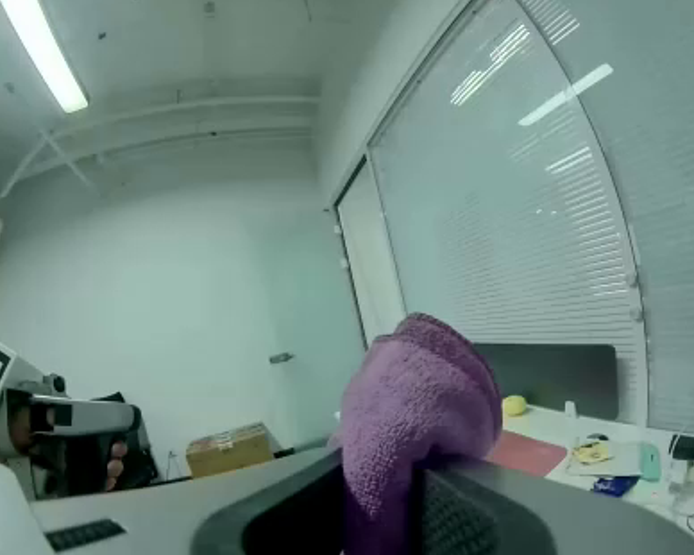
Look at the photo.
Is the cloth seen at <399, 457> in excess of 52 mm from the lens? yes
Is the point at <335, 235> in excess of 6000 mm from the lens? no
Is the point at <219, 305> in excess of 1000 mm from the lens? yes
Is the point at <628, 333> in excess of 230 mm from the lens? yes
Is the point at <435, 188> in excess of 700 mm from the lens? yes
